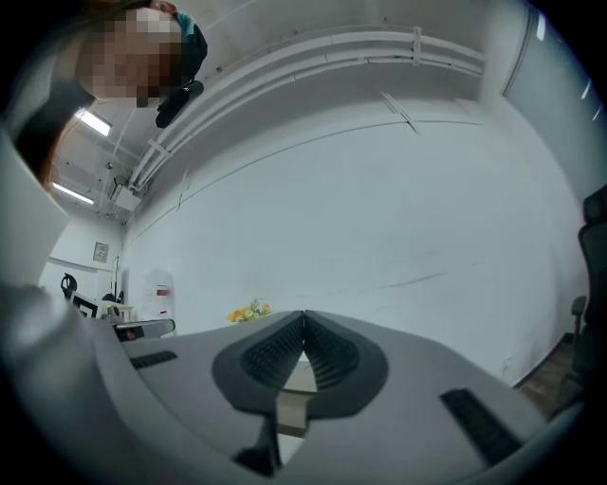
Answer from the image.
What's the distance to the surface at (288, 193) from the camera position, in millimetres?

838 mm

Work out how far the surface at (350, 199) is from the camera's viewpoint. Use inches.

28.1 in

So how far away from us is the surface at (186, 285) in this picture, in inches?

37.8 in

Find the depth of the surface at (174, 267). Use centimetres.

106.8 cm

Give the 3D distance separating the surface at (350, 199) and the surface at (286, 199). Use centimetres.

36.6 cm

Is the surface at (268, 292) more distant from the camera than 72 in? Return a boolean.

False

